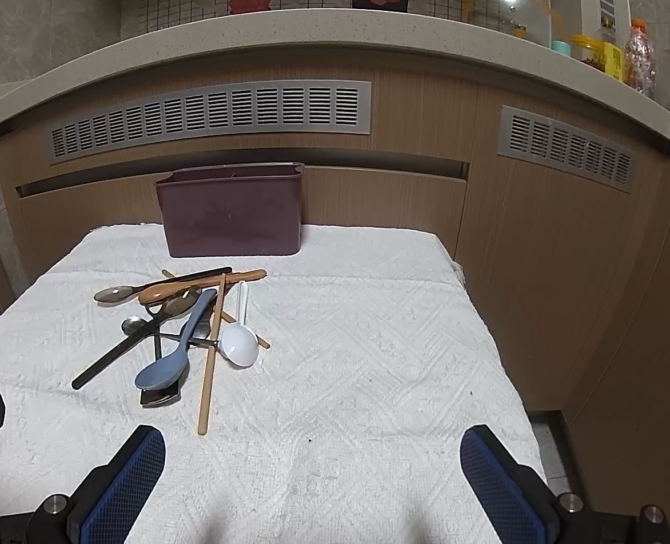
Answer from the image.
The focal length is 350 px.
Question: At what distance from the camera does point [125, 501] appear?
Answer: The depth is 6 cm.

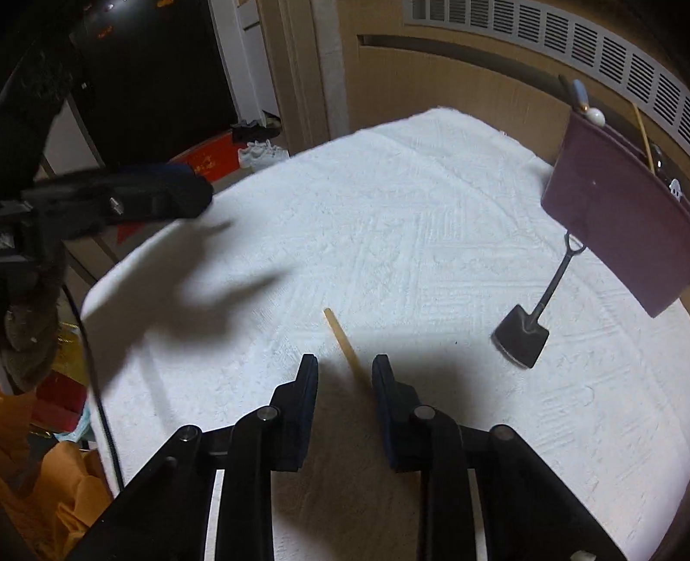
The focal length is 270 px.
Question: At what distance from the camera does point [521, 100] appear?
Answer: The depth is 23 cm.

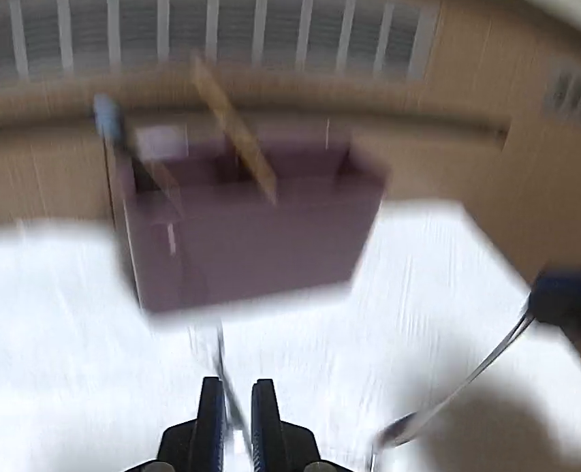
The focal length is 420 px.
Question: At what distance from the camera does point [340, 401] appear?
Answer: The depth is 26 cm.

